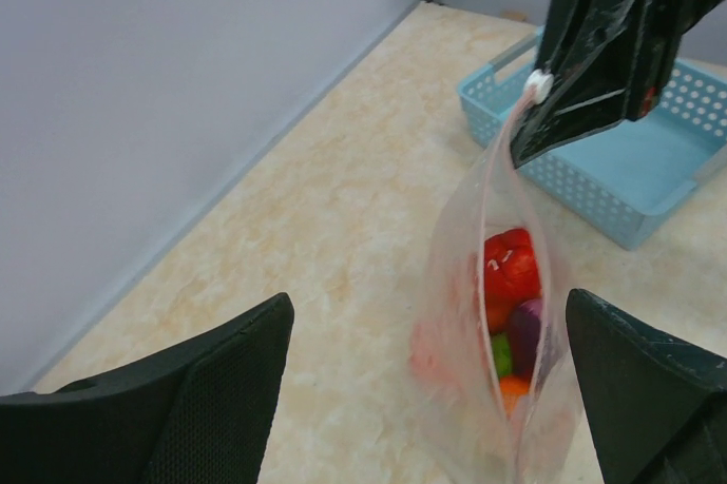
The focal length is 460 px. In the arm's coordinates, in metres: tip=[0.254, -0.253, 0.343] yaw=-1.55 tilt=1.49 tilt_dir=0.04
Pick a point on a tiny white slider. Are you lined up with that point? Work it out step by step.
Tiny white slider: pixel (540, 79)
Spot straight below the gripper: (500, 469)
Gap right in the image ~ 0.055 m
Gap up in the image ~ 0.146 m
Image right, in the arm's axes = (cos(yaw), sin(yaw)) = (cos(-1.55), sin(-1.55)) = (0.021, -1.000)
Image up, in the arm's axes = (-sin(yaw), cos(yaw)) = (1.000, 0.021)
Move = gap right * image right + gap up * image up = 0.055 * (0.021, -1.000) + 0.146 * (1.000, 0.021) = (0.147, -0.052) m
Goal = tip + move = (0.254, -0.253) + (0.147, -0.052) = (0.401, -0.305) m
Distance to move = sqrt(0.147**2 + (-0.052)**2) = 0.156 m
Lined up (within 0.02 m)? 0.156 >= 0.02, so no
